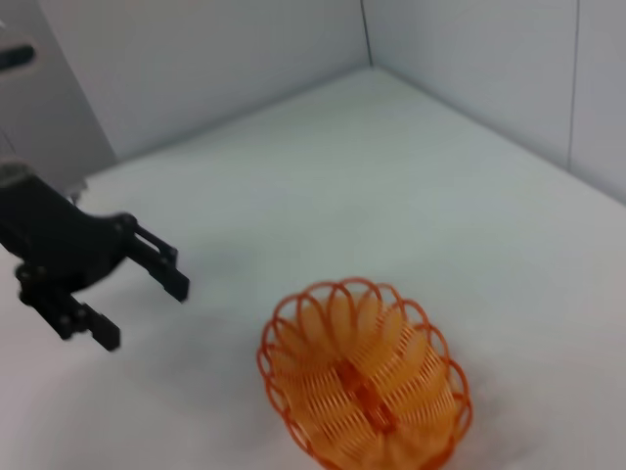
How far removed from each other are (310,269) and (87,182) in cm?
39.1

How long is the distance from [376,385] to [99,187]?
502mm

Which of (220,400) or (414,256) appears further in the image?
(414,256)

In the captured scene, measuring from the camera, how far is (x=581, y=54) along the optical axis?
526mm

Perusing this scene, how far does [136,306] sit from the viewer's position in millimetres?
570

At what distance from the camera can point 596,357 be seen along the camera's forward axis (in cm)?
42.2

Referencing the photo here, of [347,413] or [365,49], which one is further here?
[365,49]

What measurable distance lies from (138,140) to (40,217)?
440mm

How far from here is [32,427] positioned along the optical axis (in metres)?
0.481

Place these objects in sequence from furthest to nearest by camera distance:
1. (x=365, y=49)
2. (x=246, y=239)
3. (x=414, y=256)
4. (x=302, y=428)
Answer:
1. (x=365, y=49)
2. (x=246, y=239)
3. (x=414, y=256)
4. (x=302, y=428)

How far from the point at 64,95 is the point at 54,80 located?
0.031 metres

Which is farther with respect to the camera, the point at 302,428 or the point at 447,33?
the point at 447,33

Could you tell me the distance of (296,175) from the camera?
27.35 inches

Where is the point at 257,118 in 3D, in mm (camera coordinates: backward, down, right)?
(-835, -166, -86)

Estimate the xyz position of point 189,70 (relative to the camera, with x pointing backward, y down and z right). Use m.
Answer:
(-0.799, -0.222, -0.174)

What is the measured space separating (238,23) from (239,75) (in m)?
0.069

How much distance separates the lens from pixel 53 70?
1.058 meters

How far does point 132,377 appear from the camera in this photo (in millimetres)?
500

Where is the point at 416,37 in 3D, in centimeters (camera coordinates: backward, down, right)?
(-76.1, -25.4, 12.4)

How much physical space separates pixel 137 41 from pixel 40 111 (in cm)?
43.7

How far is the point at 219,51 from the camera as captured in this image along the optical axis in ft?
2.634

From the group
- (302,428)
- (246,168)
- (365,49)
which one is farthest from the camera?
(365,49)

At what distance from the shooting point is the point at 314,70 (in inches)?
34.38
